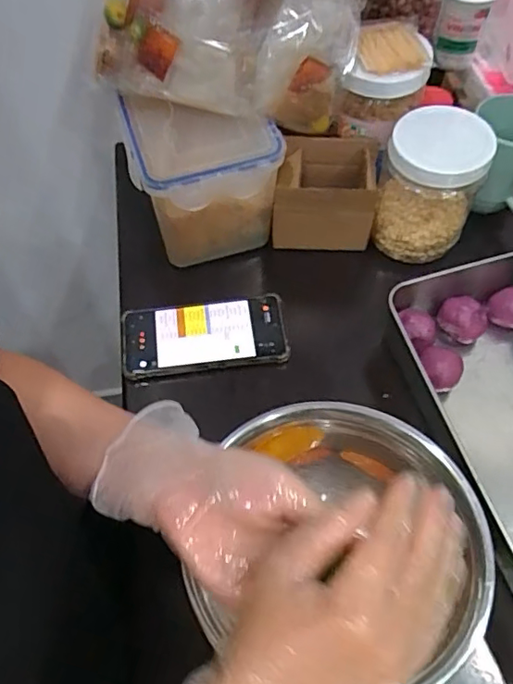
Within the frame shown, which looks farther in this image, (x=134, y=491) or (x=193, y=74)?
(x=193, y=74)

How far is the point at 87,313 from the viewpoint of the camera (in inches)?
42.55

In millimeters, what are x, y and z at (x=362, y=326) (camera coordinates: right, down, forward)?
(122, -17, 661)

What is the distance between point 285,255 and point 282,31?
21.7cm

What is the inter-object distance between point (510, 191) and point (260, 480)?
0.466 metres

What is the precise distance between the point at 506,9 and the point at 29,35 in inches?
20.35

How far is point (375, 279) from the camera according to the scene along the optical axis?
0.633 metres

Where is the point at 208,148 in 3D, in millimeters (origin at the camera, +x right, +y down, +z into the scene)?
(-46, -180, 534)

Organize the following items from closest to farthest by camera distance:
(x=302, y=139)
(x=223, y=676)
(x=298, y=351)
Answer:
(x=223, y=676), (x=302, y=139), (x=298, y=351)

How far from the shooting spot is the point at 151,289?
0.712 meters

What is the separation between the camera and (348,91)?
564 mm

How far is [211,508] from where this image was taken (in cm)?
30.7

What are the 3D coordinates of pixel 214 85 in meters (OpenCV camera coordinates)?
(-0.040, -0.234, 0.529)

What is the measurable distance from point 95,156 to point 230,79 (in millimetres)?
226

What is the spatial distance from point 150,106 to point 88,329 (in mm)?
640

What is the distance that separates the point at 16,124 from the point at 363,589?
64.5 centimetres

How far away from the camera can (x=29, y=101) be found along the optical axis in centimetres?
62.5

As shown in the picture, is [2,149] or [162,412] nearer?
[162,412]

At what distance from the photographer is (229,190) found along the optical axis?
1.723ft

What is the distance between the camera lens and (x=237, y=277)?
0.666m

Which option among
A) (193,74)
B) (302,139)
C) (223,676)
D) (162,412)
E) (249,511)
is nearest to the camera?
(223,676)

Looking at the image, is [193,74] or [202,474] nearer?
[202,474]

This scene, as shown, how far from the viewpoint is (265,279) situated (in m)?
0.660
